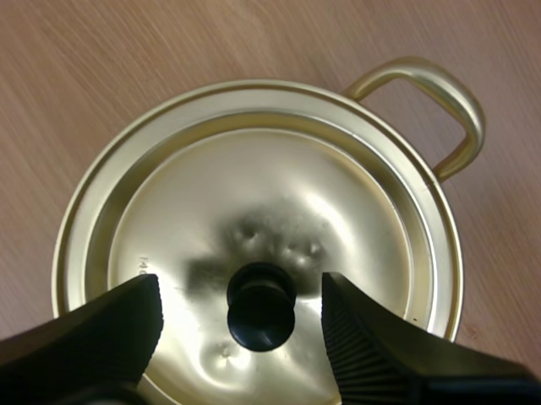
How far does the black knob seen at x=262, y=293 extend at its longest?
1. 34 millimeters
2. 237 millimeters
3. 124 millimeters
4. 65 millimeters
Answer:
1
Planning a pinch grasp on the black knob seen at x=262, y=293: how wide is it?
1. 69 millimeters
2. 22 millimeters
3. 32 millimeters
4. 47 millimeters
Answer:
2
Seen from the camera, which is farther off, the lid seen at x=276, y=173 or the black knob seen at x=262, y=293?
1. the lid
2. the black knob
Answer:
1
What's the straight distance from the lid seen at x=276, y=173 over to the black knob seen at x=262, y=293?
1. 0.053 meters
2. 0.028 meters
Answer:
1
